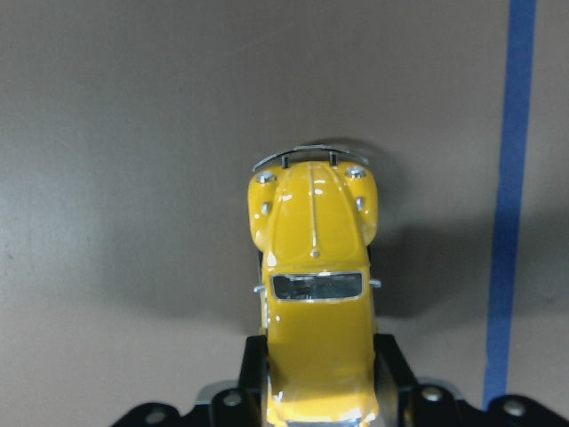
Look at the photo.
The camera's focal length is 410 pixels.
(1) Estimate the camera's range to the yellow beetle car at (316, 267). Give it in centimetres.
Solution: 13.8
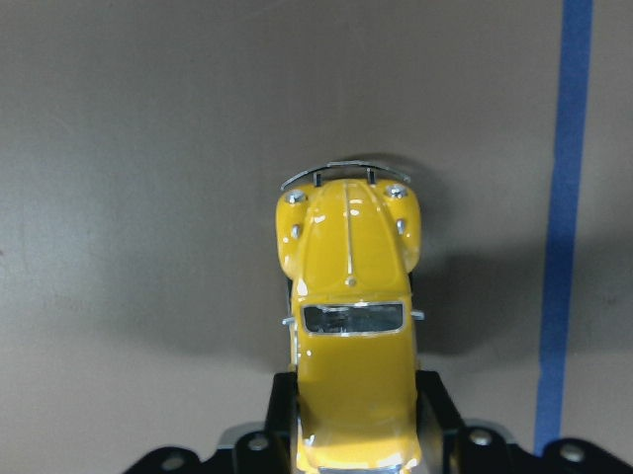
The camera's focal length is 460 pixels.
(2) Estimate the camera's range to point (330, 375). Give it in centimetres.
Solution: 13.5
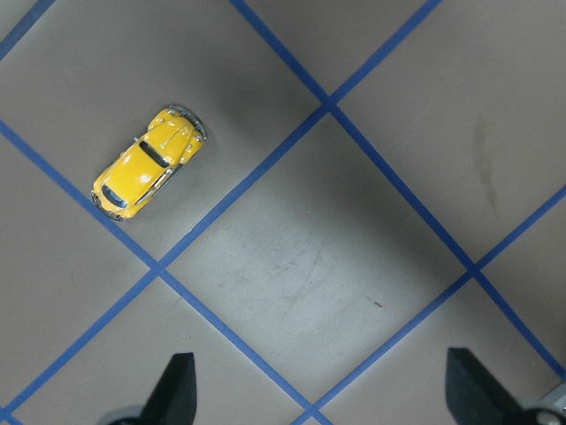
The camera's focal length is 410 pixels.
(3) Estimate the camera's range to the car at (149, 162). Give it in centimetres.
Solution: 36.2
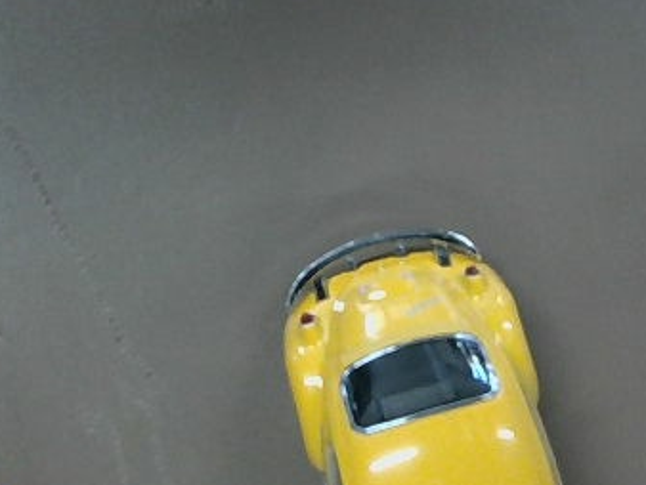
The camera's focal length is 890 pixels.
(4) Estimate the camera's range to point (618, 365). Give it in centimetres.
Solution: 19.1
